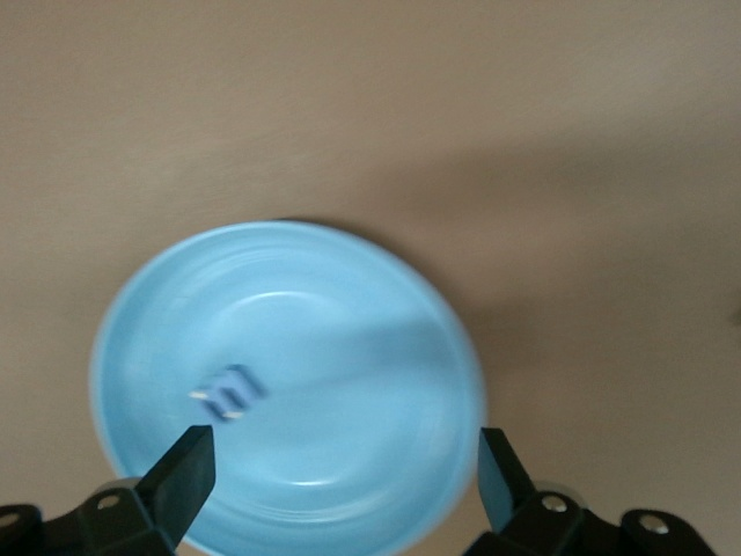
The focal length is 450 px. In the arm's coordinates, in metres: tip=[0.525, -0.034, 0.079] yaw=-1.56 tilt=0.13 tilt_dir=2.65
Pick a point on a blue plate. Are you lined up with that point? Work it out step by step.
Blue plate: pixel (382, 346)
Where the gripper would land: (364, 368)
Offset right in the image: about 0.010 m
Offset up in the image: about 0.012 m
Image right, in the arm's axes = (cos(yaw), sin(yaw)) = (cos(-1.56), sin(-1.56)) = (0.011, -1.000)
Image up, in the arm's axes = (-sin(yaw), cos(yaw)) = (1.000, 0.011)
Move = offset right * image right + offset up * image up = 0.010 * (0.011, -1.000) + 0.012 * (1.000, 0.011) = (0.012, -0.010) m
Target = tip + move = (0.525, -0.034) + (0.012, -0.010) = (0.537, -0.044) m
Length of the move = sqrt(0.012^2 + (-0.010)^2) = 0.016 m
Lined up (within 0.02 m)? 0.016 < 0.02, so yes
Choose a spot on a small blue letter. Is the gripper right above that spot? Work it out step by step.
Small blue letter: pixel (232, 393)
Where the gripper would land: (364, 368)
Offset right in the image: about -0.071 m
Offset up in the image: about -0.012 m
Image right, in the arm's axes = (cos(yaw), sin(yaw)) = (cos(-1.56), sin(-1.56)) = (0.011, -1.000)
Image up, in the arm's axes = (-sin(yaw), cos(yaw)) = (1.000, 0.011)
Move = offset right * image right + offset up * image up = -0.071 * (0.011, -1.000) + (-0.012) * (1.000, 0.011) = (-0.013, 0.071) m
Target = tip + move = (0.525, -0.034) + (-0.013, 0.071) = (0.512, 0.037) m
Length of the move = sqrt((-0.013)^2 + 0.071^2) = 0.072 m
Lined up (within 0.02 m)? 0.072 >= 0.02, so no
